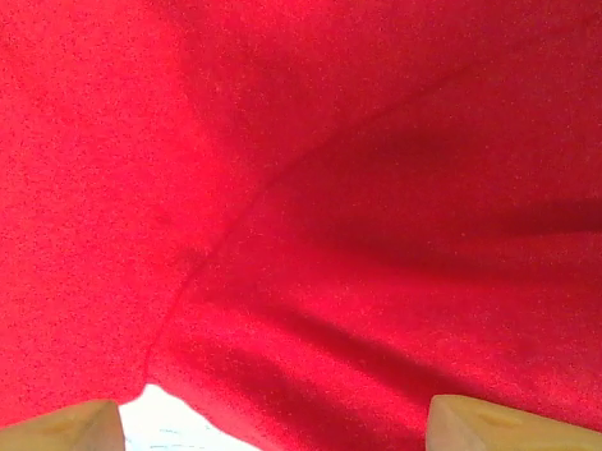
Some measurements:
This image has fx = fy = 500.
Q1. From the camera, how far is the spot at column 36, row 90? Round it.
A1. The depth of the spot at column 36, row 90 is 19 cm.

Q2. Which has the larger distance to the camera, the spot at column 372, row 12 or the spot at column 7, row 353?
A2. Comparing the spot at column 7, row 353 and the spot at column 372, row 12, the more distant object is the spot at column 7, row 353.

Q3. Along the viewing direction, how far away is the spot at column 454, row 385? Round it.
A3. The distance between the camera and the spot at column 454, row 385 comes out to 15 cm.

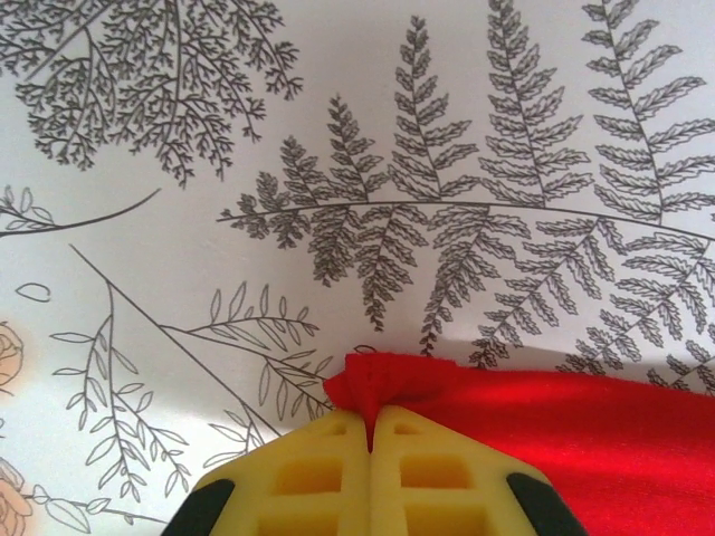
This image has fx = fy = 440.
Q4. From the camera, how far is the spot at column 171, row 498? Round it.
A4. The depth of the spot at column 171, row 498 is 10 cm.

Q5. Along the viewing direction, how far away is the spot at column 113, row 414? Round it.
A5. The distance between the camera and the spot at column 113, row 414 comes out to 10 cm.

